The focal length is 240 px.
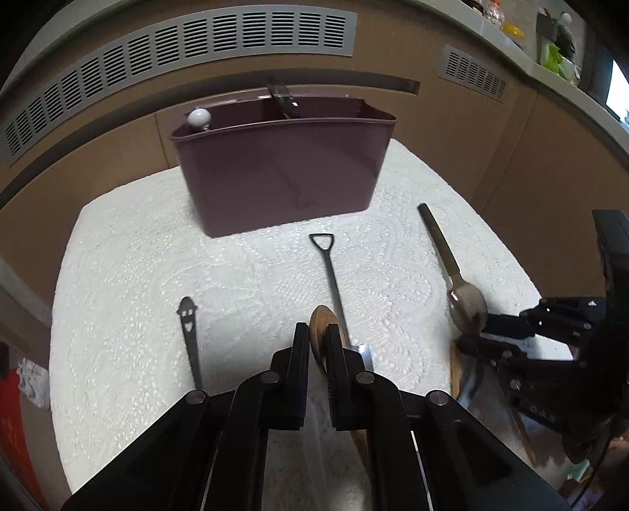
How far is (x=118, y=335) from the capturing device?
14.4cm

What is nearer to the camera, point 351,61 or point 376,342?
point 376,342

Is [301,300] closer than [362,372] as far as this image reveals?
No

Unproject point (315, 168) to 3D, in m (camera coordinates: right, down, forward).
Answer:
(0.000, -0.080, 0.189)

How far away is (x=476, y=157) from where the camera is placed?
53.1 cm

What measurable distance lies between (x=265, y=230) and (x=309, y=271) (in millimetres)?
61

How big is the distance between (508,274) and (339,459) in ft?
0.843

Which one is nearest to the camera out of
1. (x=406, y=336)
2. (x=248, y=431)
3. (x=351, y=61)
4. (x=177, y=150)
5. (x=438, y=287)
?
(x=248, y=431)

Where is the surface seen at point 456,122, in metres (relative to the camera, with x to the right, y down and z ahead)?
(0.322, -0.329, 0.411)

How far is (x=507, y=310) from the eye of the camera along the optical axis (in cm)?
18.6

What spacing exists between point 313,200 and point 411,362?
0.160 m

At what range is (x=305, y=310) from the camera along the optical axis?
177mm

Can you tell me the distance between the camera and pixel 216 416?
0.063m

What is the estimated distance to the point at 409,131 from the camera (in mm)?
404

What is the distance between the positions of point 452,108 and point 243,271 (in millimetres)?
528

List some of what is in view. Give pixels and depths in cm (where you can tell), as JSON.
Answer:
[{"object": "white-knobbed utensil", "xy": [198, 117], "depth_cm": 16.3}, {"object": "shovel-shaped spoon", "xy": [328, 259], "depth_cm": 20.6}, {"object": "white mat", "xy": [138, 254], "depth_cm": 19.4}, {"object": "wooden spoon", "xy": [320, 316]}, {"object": "maroon caddy", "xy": [282, 169], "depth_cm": 18.0}, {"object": "smiley-handled utensil", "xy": [188, 318], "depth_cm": 16.3}]

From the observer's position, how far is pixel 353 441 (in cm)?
12.2

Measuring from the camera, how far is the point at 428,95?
342 mm
